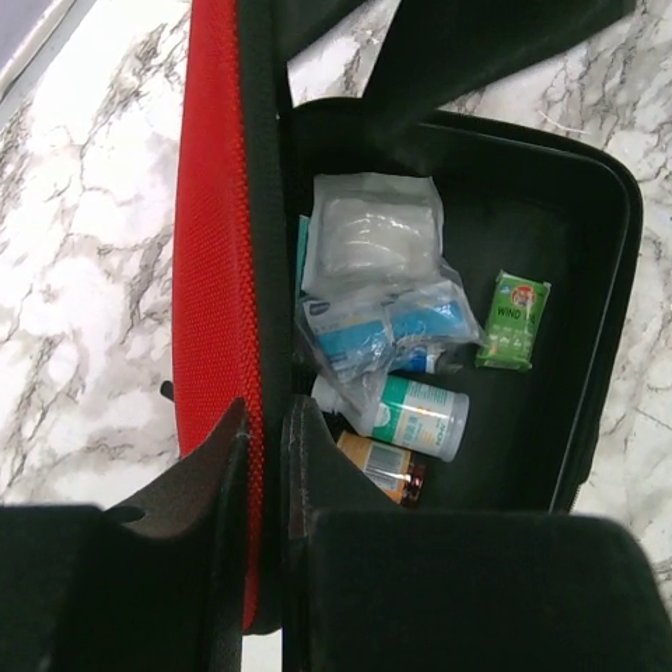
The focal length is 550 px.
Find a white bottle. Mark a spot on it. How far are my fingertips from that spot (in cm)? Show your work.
Where the fingertips would meet: at (273, 411), depth ~ 14.9 cm
White bottle: at (417, 416), depth ~ 34.6 cm
Ahead = object depth - fingertip depth = 34.6 - 14.9 = 19.7 cm
Right of the fingertips ~ 8.1 cm
Down from the fingertips ~ 2.8 cm
Straight-line distance = sqrt(ahead**2 + right**2 + down**2) = sqrt(19.7**2 + 8.1**2 + 2.8**2) = 21.5 cm
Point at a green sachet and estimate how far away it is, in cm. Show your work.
Pixel: (517, 304)
Opposite edges: (502, 367), (525, 279)
Size in pixels = sqrt((525 - 502)**2 + (367 - 279)**2) = 91 px
Real size ~ 6.0 cm
Depth = focal length * real size / size in pixels = 550 * 6.0 / 91 = 36.3 cm
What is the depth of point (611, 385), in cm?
37.4
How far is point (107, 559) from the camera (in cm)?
4.2
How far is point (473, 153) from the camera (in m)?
0.341
